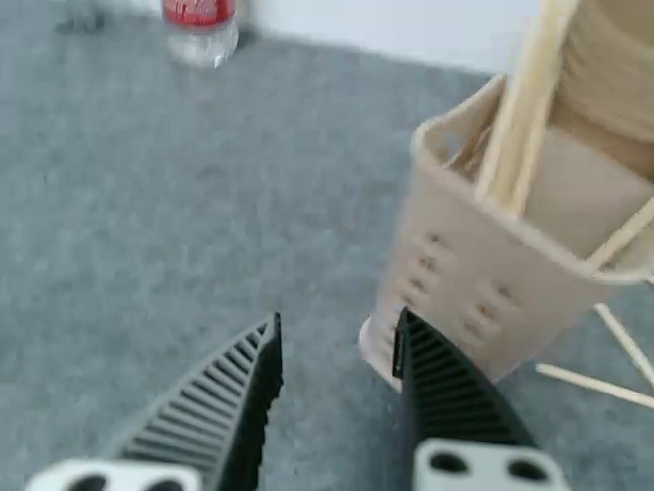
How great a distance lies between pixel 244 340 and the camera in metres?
0.114

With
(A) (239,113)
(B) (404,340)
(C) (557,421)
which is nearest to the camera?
(B) (404,340)

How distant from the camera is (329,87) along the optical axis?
401 mm

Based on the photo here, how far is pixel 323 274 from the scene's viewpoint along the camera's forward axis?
291mm

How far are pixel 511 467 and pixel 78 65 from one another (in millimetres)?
413

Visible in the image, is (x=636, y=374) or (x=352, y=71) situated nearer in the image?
(x=636, y=374)

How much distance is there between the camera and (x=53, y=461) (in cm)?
21.8

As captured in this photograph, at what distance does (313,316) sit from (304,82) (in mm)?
222

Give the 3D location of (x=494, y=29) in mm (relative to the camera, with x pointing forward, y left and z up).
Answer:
(421, -161, 190)

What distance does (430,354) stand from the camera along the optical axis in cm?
10.5

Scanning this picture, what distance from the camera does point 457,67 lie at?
44.1 cm

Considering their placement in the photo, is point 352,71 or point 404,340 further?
point 352,71

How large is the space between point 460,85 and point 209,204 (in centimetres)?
25.7

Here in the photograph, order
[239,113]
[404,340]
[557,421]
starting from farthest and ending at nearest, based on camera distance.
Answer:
[239,113] > [557,421] > [404,340]

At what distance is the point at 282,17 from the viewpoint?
17.78 inches

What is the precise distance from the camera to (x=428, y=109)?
40.0cm

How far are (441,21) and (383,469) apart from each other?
0.376m

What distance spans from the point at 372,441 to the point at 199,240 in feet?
0.510

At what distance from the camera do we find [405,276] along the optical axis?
6.90 inches

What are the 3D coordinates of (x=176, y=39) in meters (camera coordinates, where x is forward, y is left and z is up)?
(0.411, 0.123, 0.177)

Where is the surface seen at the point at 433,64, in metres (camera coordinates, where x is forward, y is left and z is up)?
(0.437, -0.111, 0.164)
